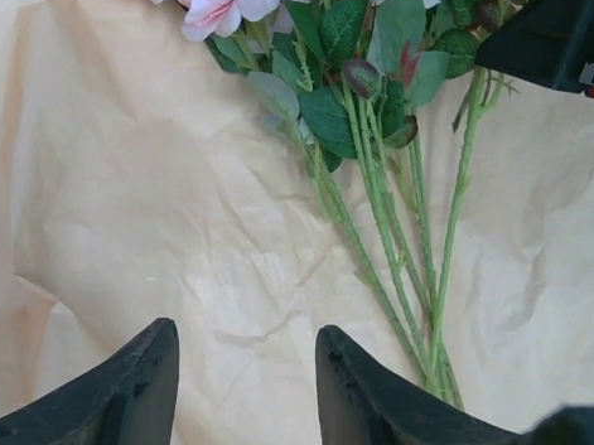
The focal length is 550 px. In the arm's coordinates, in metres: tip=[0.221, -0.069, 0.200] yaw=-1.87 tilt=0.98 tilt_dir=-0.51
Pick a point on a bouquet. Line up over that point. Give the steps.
Bouquet: at (348, 35)
Where the gripper would land: (153, 318)
Gap right in the picture ≈ 0.094 m
Gap up in the picture ≈ 0.154 m
Picture right, in the arm's axes = (cos(yaw), sin(yaw)) = (cos(-1.87), sin(-1.87)) = (-0.295, -0.956)
Picture up, in the arm's axes = (-sin(yaw), cos(yaw)) = (0.956, -0.295)
Move = gap right * picture right + gap up * picture up = 0.094 * (-0.295, -0.956) + 0.154 * (0.956, -0.295) = (0.119, -0.135) m
New position = tip + move = (0.221, -0.069) + (0.119, -0.135) = (0.340, -0.204) m
Distance to move = sqrt(0.119^2 + (-0.135)^2) = 0.180 m
Lined up already (within 0.02 m)? 0.180 >= 0.02, so no
